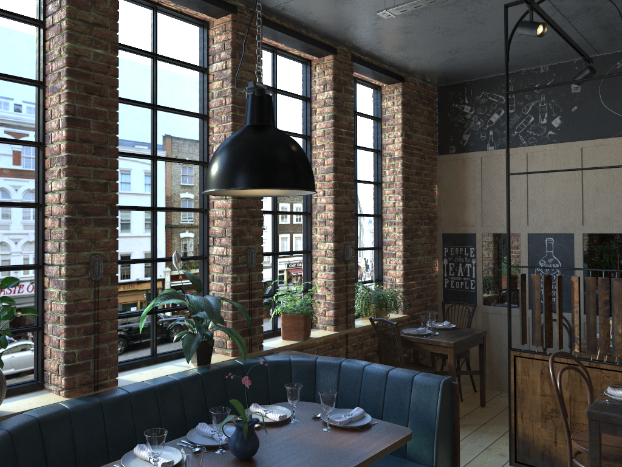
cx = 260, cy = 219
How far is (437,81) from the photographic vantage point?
5926mm

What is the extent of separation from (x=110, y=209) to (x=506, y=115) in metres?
2.85

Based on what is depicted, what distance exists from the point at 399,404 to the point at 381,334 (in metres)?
1.88

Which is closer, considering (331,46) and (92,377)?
(92,377)

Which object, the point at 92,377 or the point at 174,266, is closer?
the point at 92,377

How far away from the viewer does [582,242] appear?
5.08 metres

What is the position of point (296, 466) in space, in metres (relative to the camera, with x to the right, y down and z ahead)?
(0.16, 1.08, 2.34)

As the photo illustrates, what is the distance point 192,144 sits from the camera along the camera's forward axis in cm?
383

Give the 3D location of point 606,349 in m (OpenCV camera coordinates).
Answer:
(2.24, 0.84, 3.45)

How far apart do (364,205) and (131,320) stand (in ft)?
9.53

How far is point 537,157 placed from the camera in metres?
5.37

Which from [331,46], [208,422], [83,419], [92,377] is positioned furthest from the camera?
[331,46]

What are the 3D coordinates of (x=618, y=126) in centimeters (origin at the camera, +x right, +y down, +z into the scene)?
(328, -86, 491)

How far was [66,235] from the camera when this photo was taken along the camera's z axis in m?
2.82

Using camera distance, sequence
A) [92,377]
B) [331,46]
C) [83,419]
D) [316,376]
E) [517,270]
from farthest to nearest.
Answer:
[517,270]
[331,46]
[316,376]
[92,377]
[83,419]

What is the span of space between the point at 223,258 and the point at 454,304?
10.4 ft

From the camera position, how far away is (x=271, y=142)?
7.48 feet

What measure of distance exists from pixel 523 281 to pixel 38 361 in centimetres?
323

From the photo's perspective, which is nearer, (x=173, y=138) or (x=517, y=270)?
(x=173, y=138)

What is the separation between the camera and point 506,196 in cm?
386

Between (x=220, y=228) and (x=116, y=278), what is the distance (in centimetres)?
97

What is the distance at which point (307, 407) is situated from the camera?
3112 mm

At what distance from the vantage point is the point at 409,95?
5633 mm
